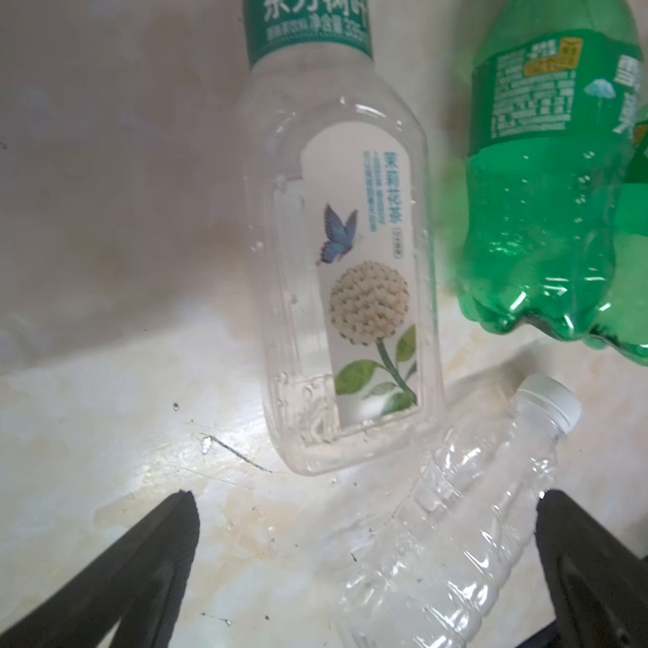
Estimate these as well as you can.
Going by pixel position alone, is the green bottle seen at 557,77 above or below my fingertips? above
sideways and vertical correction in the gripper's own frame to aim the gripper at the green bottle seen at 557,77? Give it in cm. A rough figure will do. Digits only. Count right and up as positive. (7, 10)
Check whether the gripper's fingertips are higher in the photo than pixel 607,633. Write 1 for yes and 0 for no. 1
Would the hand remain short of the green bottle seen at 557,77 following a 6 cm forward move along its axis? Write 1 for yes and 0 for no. 1
